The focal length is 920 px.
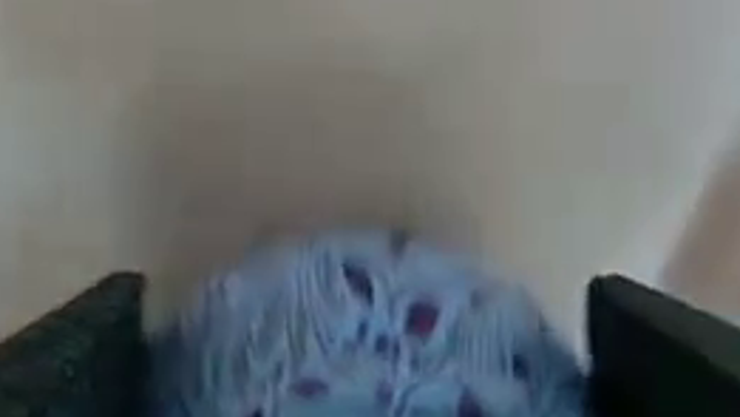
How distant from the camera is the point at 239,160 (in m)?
0.107

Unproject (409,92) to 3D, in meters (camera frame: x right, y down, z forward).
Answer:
(0.004, -0.013, 0.106)

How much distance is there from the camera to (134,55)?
0.097 metres

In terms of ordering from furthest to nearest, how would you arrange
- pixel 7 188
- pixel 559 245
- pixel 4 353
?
1. pixel 559 245
2. pixel 7 188
3. pixel 4 353

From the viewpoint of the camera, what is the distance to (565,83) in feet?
0.362

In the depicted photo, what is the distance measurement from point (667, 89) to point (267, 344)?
59 mm

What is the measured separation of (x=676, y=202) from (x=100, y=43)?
0.077 metres

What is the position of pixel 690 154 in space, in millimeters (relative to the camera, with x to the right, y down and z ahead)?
(40, -7, 122)

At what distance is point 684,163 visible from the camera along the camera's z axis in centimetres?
12.2

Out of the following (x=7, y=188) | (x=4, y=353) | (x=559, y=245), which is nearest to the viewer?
(x=4, y=353)

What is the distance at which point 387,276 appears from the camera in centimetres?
9.0

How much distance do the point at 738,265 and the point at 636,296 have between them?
0.143 feet

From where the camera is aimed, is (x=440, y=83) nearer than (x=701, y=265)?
Yes

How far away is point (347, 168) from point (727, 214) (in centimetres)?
5.3

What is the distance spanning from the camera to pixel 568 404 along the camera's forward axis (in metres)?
0.092

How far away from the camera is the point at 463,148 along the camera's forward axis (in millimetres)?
112

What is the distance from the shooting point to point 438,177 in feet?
0.375

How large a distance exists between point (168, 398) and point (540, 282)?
5.7 cm

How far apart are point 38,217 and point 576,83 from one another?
6.6 cm

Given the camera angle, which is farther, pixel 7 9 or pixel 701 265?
pixel 701 265

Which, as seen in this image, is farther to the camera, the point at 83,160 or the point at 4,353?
the point at 83,160

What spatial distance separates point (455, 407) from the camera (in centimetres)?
8.6

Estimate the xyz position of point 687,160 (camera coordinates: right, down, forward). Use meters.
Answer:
(0.040, -0.006, 0.122)
